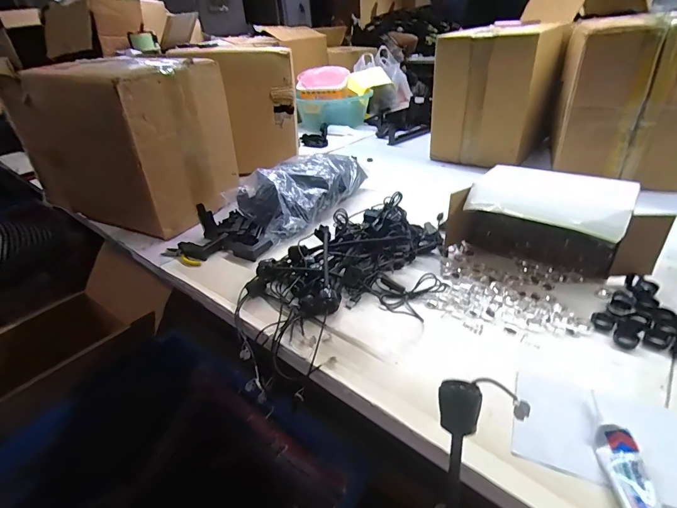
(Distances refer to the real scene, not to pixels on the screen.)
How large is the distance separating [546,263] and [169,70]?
2.686 feet

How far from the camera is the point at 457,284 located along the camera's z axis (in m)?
0.617

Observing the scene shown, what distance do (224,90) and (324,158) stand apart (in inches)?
11.77

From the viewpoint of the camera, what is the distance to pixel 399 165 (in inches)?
46.67

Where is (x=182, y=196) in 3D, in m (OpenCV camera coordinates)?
(-0.367, -0.136, 0.869)

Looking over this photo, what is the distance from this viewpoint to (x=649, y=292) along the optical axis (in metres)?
0.558

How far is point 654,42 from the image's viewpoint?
735 mm

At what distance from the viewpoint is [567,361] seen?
1.542ft

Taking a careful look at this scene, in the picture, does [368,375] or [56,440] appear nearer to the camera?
[368,375]

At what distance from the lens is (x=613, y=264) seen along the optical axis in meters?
0.587

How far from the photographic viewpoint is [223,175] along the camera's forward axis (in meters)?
0.962

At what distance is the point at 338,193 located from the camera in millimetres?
892

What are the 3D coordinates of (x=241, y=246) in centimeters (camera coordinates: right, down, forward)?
(-21.2, -1.7, 80.3)

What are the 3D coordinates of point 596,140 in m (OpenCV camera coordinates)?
(0.604, -0.266, 0.864)

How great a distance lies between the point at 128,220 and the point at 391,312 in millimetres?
1212

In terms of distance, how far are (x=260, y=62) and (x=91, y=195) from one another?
68.0 cm

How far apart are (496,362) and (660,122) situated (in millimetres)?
728

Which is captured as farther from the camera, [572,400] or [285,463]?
[285,463]

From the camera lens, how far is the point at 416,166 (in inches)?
46.52

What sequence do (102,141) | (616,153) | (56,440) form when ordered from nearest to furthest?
(56,440), (616,153), (102,141)

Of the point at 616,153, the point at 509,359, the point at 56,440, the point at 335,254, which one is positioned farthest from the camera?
the point at 616,153

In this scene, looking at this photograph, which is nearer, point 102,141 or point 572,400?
point 572,400

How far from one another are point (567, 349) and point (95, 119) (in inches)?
45.38
